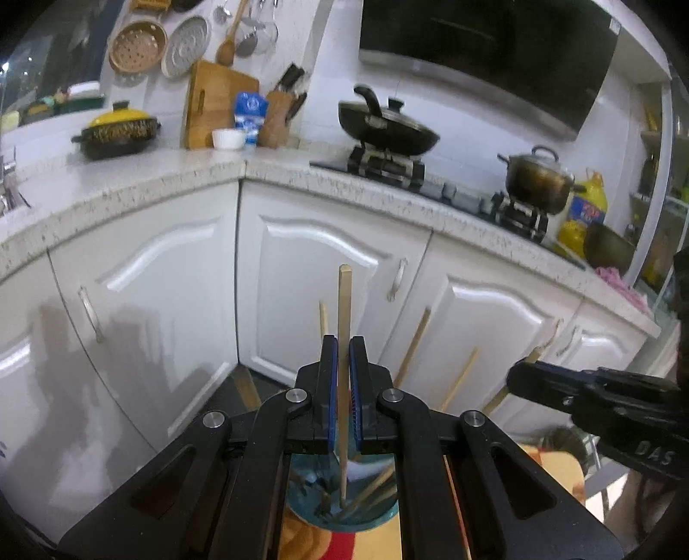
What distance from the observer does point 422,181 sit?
0.740 metres

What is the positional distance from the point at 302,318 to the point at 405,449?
2.188ft

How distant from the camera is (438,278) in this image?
1.805 feet

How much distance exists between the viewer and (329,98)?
0.910 m

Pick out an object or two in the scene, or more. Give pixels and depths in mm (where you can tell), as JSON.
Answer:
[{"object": "wok", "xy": [388, 125], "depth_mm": 571}, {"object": "blue-green cup", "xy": [310, 504]}, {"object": "yellow-lidded casserole", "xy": [116, 132]}, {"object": "upright wooden chopstick", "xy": [345, 302]}, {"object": "speckled counter", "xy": [172, 181], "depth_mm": 345}, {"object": "pot", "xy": [538, 185], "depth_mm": 561}]

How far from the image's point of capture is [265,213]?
596 mm

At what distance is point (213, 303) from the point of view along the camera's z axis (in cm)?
64.4

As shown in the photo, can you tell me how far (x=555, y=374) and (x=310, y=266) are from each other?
57.1 centimetres

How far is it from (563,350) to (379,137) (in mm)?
773

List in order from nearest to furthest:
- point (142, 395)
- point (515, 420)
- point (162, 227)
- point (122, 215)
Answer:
point (122, 215) < point (162, 227) < point (142, 395) < point (515, 420)

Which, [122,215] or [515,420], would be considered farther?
[515,420]

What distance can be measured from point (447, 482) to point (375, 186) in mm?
523

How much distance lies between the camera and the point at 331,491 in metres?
0.187

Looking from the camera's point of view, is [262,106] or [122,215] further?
[262,106]

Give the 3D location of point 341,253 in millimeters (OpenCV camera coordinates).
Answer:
(2, -64, 588)

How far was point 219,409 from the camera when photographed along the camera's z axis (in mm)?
750

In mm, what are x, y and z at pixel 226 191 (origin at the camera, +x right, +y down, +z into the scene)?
(-256, -203, 533)

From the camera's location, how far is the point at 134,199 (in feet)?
0.925
